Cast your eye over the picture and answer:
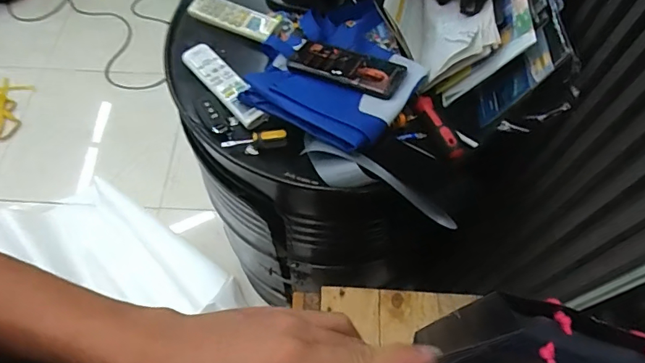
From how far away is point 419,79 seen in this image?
653mm

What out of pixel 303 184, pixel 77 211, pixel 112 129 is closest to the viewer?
pixel 303 184

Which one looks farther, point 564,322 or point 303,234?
point 303,234

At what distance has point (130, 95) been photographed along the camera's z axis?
6.185 feet

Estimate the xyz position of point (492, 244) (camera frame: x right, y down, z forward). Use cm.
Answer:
(30.6, 11.3, 81.6)

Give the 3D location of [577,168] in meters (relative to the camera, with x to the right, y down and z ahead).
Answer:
(0.339, -0.017, 0.599)

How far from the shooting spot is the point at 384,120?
24.11 inches

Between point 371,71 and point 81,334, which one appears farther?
point 371,71

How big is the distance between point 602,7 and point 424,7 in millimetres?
290

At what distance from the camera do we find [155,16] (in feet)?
7.00

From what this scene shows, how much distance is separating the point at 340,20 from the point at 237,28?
172 millimetres

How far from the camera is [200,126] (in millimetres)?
652

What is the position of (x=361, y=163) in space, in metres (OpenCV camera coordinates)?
(0.051, -0.023, 0.597)

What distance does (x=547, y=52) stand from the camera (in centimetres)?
58.0

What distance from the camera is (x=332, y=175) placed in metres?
0.62

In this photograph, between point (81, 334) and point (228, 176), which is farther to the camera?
point (228, 176)

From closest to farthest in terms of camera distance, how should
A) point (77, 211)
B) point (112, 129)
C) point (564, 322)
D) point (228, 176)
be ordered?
point (564, 322) → point (228, 176) → point (77, 211) → point (112, 129)

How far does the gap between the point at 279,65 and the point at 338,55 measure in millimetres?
94

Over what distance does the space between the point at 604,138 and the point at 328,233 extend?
429 millimetres

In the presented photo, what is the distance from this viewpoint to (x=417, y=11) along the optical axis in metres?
0.73

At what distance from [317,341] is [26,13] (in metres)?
2.46

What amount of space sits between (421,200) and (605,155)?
0.23 metres

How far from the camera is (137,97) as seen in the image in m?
1.88
